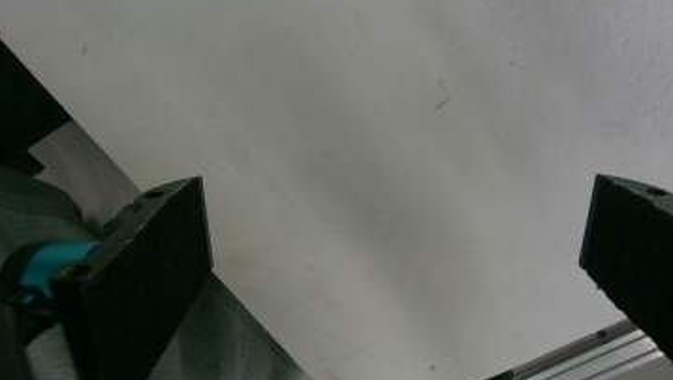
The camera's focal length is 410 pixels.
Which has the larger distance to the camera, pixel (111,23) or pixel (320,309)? pixel (320,309)
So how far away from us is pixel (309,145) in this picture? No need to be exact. approx. 13 centimetres
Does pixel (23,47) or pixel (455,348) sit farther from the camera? pixel (455,348)
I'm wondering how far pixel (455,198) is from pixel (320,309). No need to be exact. approx. 7 centimetres
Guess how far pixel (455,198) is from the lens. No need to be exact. approx. 14 centimetres
